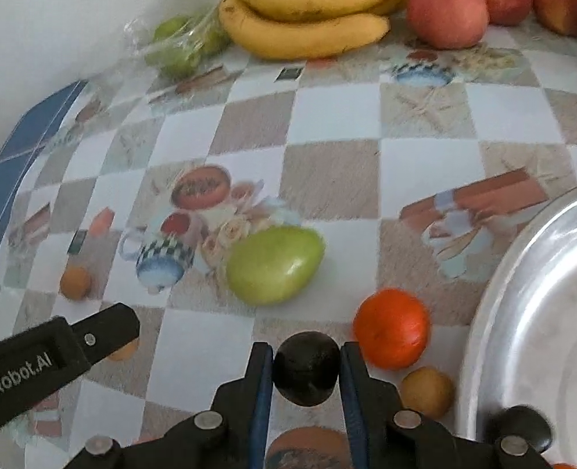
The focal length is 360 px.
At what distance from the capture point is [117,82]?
422 millimetres

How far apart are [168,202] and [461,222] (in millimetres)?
210

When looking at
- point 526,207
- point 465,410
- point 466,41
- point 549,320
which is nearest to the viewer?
point 465,410

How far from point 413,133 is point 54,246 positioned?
1.099 ft

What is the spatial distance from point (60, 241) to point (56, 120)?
0.294 meters

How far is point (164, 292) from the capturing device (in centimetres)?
22.9

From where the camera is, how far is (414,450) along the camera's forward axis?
0.064 m

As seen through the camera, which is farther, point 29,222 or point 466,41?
point 29,222

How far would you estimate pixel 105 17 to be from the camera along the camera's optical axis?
0.415 meters

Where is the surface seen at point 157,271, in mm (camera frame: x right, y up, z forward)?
(-93, -25, 239)

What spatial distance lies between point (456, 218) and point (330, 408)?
126mm

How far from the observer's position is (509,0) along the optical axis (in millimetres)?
232

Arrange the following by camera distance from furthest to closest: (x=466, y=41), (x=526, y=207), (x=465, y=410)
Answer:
1. (x=466, y=41)
2. (x=526, y=207)
3. (x=465, y=410)

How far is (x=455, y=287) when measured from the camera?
0.171m

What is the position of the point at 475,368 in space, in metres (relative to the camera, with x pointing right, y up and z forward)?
(0.075, -0.053, 0.122)

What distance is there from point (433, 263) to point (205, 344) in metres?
0.139

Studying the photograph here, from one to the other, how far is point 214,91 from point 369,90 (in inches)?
5.87

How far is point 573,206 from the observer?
13.6cm

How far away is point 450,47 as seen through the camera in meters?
0.256

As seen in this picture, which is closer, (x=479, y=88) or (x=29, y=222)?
(x=479, y=88)

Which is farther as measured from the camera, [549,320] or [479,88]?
[479,88]

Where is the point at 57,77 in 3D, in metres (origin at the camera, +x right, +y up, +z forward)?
(-0.426, 0.299, 0.513)

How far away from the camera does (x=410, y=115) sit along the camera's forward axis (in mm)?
233
